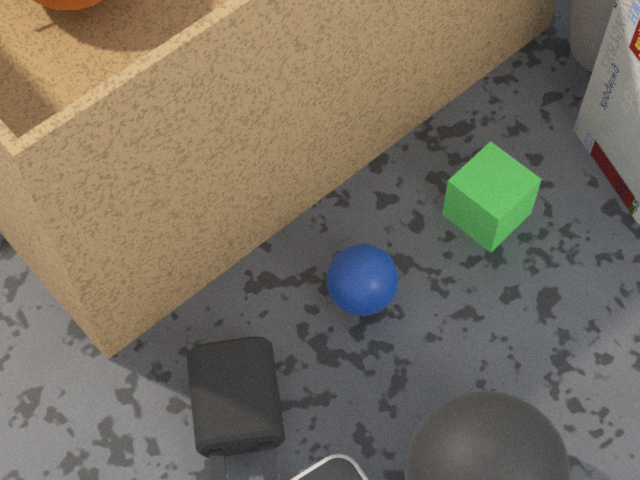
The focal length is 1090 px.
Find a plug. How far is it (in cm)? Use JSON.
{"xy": [235, 402], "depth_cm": 47.2}
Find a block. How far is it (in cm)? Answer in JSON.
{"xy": [490, 196], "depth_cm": 51.1}
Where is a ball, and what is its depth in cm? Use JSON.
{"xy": [362, 279], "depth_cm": 49.0}
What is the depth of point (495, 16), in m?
0.544
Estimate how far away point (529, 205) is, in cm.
53.1
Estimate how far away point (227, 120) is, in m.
0.436
